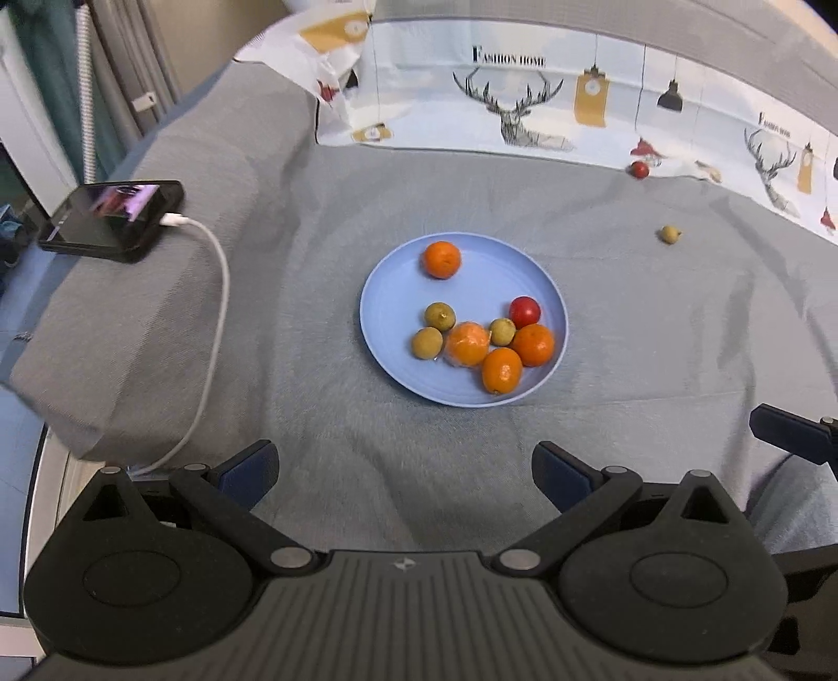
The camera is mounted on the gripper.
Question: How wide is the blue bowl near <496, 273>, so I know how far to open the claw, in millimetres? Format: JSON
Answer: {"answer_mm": 194}

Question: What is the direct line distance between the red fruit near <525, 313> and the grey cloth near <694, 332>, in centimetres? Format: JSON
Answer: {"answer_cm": 22.0}

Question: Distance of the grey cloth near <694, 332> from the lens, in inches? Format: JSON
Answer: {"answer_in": 14.2}

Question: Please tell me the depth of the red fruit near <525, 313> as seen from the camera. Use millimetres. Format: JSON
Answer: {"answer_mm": 353}

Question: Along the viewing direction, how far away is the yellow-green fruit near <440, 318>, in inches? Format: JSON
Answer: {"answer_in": 13.7}

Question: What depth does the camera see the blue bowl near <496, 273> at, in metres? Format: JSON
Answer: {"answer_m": 0.394}

